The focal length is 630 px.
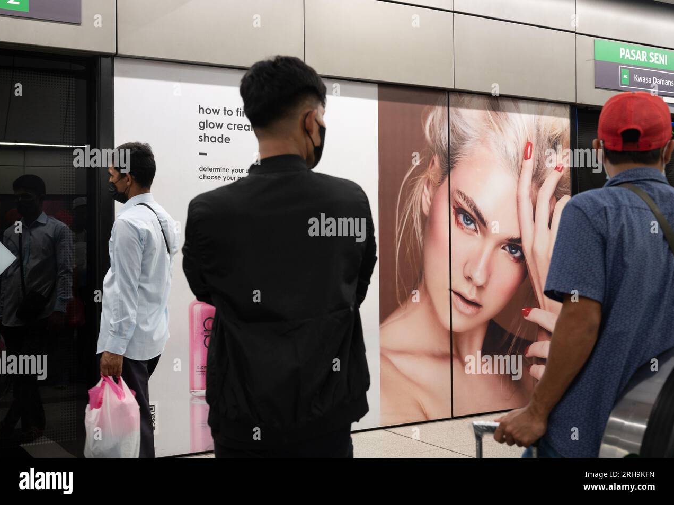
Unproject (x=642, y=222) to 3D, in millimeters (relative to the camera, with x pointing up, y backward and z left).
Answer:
(75, -1547, -751)

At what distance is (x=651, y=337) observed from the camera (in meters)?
1.53

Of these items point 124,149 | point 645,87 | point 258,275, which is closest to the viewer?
point 258,275

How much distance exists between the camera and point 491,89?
203 inches

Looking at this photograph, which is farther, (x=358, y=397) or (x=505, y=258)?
(x=505, y=258)

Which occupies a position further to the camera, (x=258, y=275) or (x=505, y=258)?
(x=505, y=258)

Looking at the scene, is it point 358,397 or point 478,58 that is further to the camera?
point 478,58

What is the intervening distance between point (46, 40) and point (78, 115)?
46 centimetres

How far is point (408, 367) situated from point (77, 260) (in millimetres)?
2492

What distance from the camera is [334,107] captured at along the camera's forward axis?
4.57 m

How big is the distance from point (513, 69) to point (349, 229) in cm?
438

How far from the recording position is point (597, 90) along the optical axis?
5.64 meters

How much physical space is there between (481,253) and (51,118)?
10.7ft

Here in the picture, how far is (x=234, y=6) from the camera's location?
167 inches

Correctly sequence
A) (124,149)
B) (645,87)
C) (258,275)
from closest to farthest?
(258,275), (124,149), (645,87)

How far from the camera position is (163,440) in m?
3.99

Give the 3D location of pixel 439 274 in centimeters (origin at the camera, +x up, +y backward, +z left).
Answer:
(-18, -493, -80)

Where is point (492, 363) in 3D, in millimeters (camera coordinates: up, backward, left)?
(-921, -5195, -1284)

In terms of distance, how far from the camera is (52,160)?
384cm

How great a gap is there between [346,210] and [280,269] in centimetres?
20

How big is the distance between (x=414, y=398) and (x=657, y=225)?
138 inches

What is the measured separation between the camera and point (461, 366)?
504 cm

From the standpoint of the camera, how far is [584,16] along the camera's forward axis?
18.2ft
